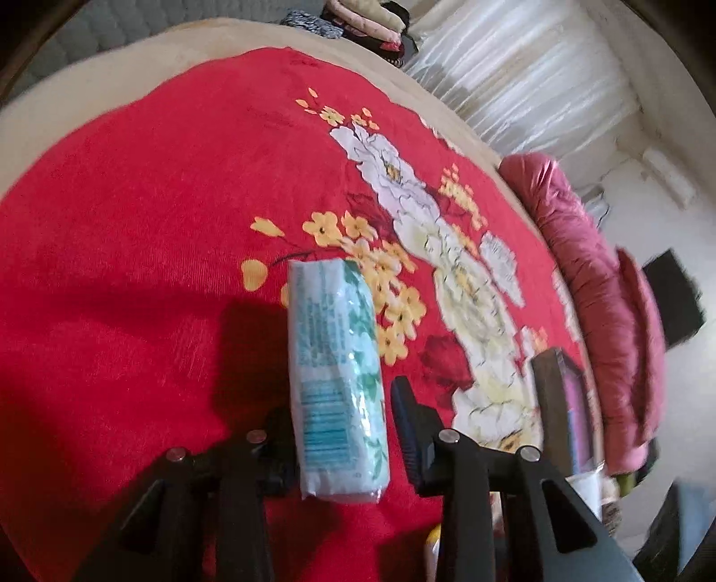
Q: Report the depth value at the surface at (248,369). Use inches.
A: 3.8 in.
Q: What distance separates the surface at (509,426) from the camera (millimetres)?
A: 183 mm.
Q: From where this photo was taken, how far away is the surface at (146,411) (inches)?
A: 2.7 in.
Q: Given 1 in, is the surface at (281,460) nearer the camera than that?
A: No.
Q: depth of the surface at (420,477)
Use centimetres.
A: 6.5 cm.
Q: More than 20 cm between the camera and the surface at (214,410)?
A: No.
